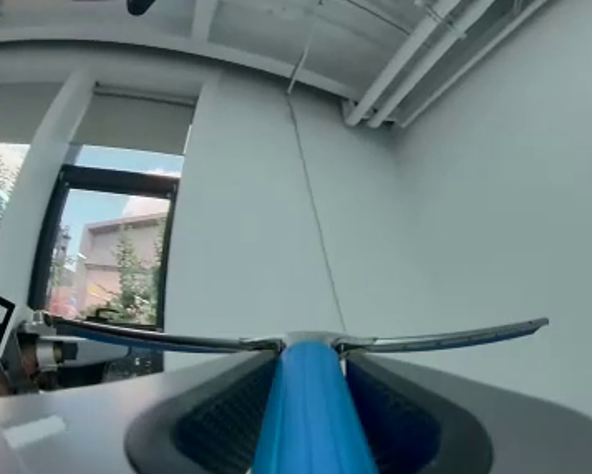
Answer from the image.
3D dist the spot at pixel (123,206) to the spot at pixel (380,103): 191.5 centimeters
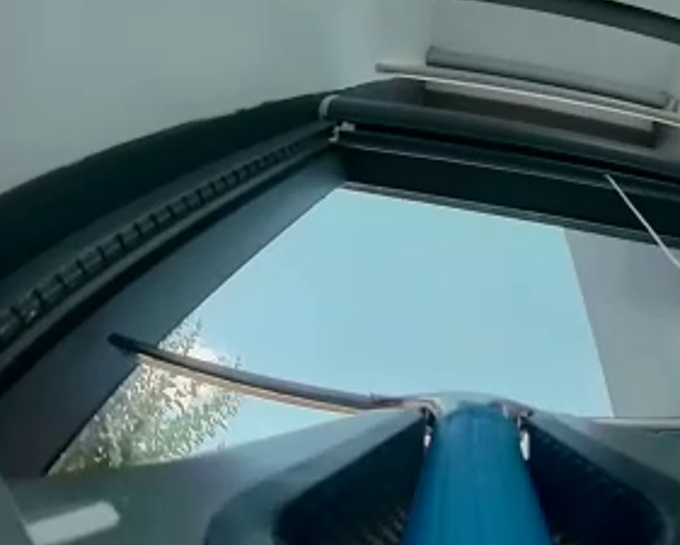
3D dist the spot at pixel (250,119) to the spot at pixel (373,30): 36.3 centimeters
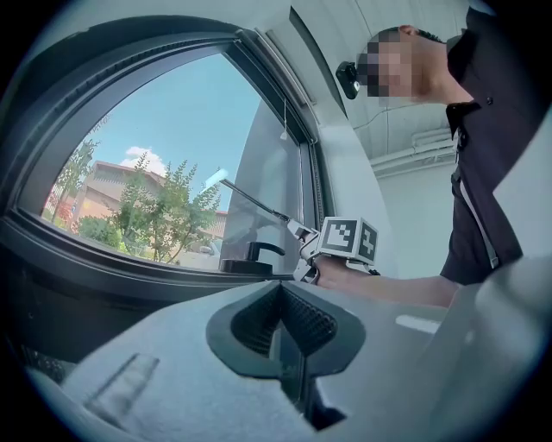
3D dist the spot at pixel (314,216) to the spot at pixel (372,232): 36.7 centimeters
